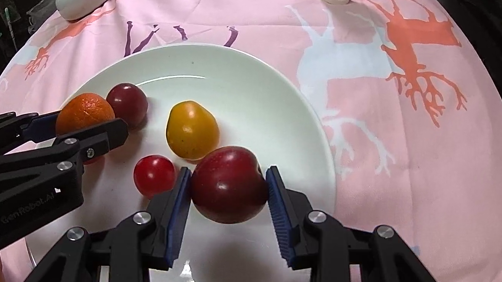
(1) Judging by the image, how wide do you think the dark red plum located at (228, 187) is?
[A] 6.1 cm
[B] 3.7 cm
[C] 9.9 cm
Solution: [B] 3.7 cm
(2) At what distance from the camera does the dark red plum located at (228, 187) appear?
[A] 10.4 cm
[B] 4.7 cm
Solution: [A] 10.4 cm
(3) Which of the small red cherry tomato located at (154, 175) and the dark red plum-like fruit located at (127, 103) is the camera farther from?
[A] the small red cherry tomato
[B] the dark red plum-like fruit
Solution: [B] the dark red plum-like fruit
